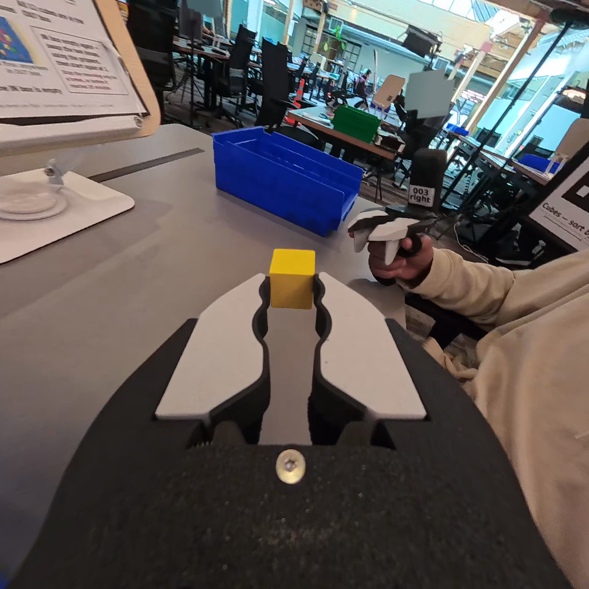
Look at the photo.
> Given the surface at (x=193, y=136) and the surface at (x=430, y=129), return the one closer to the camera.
The surface at (x=193, y=136), it seems.
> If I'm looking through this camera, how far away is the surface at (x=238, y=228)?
Around 457mm.
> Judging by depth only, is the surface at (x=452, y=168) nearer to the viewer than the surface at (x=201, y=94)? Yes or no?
No.
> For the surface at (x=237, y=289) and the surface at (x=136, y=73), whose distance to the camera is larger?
The surface at (x=136, y=73) is the more distant one.
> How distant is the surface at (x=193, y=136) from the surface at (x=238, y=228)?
Roughly 484mm.
